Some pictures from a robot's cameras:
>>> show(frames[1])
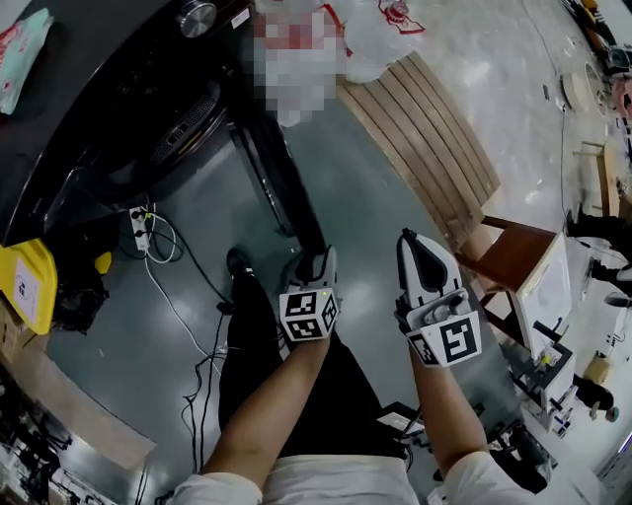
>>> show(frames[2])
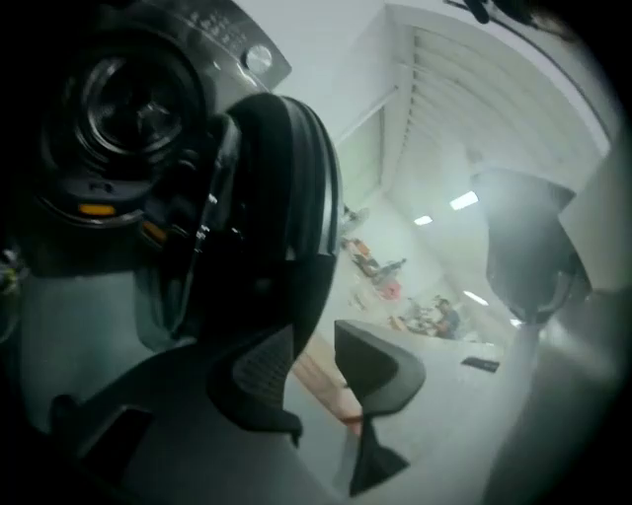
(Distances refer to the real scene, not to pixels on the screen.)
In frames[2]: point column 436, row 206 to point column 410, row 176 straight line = 103 cm.
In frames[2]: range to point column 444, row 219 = 315 cm.
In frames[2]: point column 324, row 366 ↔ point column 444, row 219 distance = 436 cm.
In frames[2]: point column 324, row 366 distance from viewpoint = 93 cm.
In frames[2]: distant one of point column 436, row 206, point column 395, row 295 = Point column 395, row 295.
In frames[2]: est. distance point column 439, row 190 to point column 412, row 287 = 407 cm.
